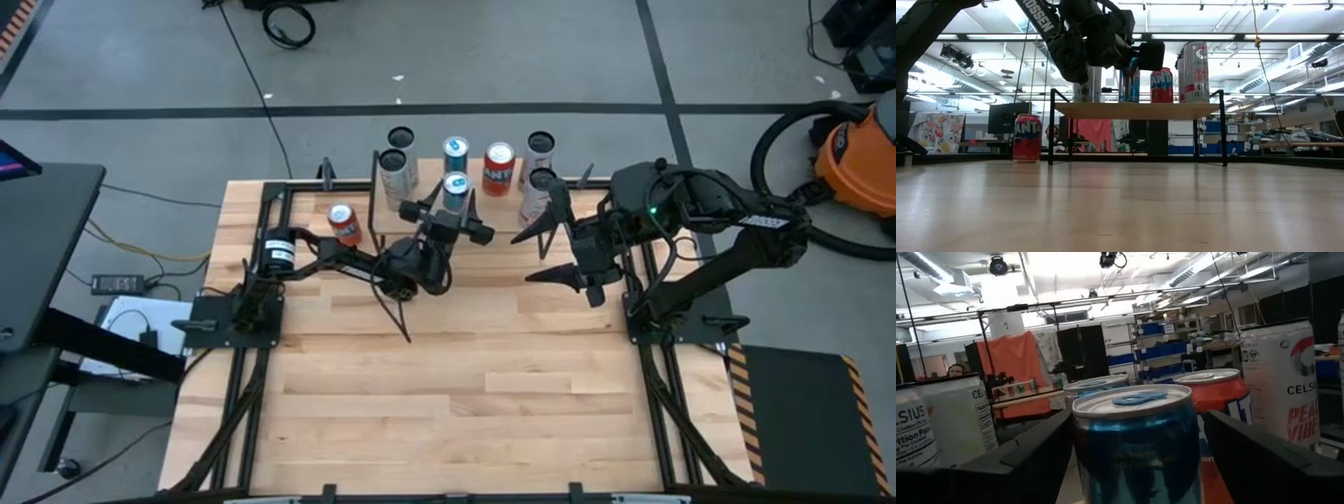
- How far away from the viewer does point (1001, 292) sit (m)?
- 4.46 m
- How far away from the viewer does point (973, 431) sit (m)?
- 0.15 m
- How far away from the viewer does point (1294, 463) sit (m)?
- 0.06 m
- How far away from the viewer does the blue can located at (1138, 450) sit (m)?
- 0.08 m
